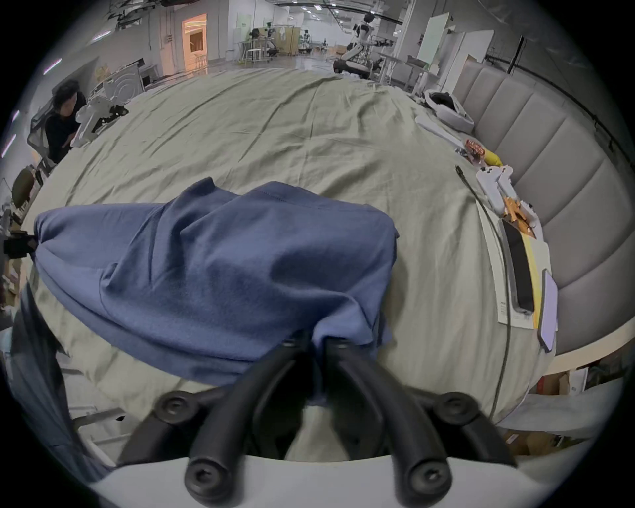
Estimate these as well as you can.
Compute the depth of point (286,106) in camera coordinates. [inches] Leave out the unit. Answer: 11.5
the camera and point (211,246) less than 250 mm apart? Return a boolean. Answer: true
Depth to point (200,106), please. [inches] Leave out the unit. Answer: 11.1
